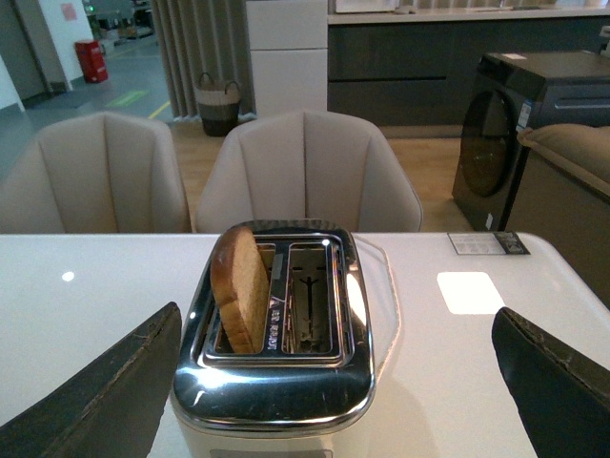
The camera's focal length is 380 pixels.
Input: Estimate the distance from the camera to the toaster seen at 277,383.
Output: 26.3 cm
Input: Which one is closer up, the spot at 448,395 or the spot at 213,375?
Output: the spot at 213,375
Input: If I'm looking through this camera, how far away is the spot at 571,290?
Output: 61.6 cm
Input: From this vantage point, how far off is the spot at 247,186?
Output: 89.1 cm
